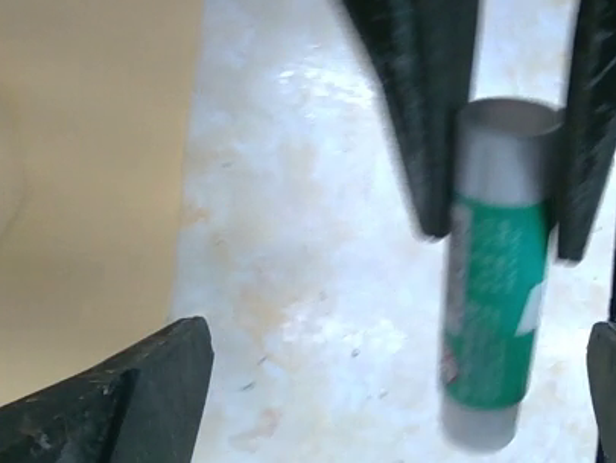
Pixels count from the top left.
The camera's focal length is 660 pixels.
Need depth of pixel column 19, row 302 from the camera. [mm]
241
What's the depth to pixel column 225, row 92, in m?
0.265
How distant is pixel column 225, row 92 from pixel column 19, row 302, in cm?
10.7
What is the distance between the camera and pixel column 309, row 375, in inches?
10.6
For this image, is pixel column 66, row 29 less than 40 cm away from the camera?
Yes
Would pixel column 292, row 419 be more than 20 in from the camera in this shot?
No
